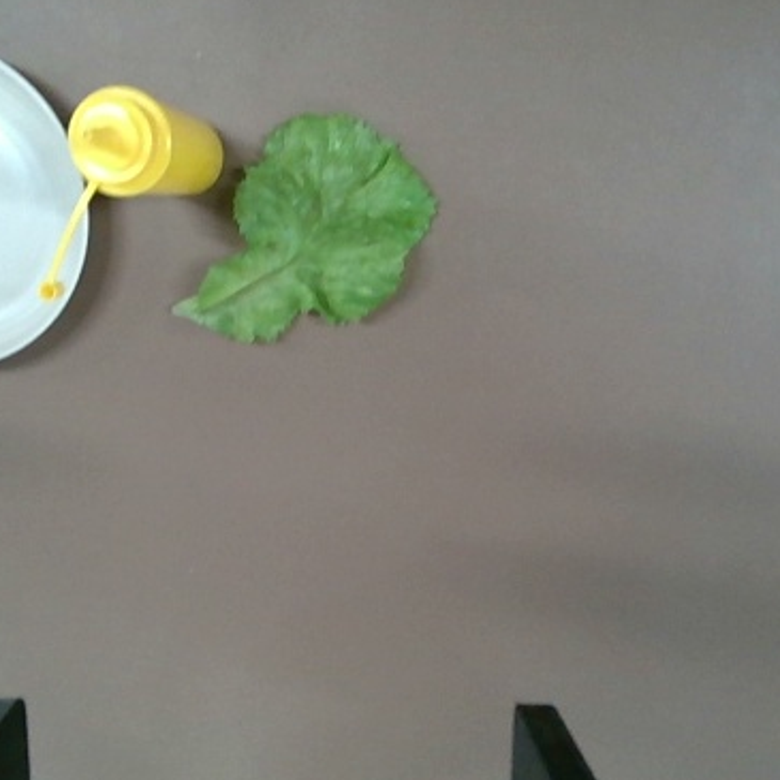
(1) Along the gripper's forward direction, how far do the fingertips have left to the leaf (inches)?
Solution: About 13.8in, forward only.
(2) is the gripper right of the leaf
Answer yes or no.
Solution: No.
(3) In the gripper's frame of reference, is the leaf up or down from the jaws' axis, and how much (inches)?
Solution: 5.8in up.
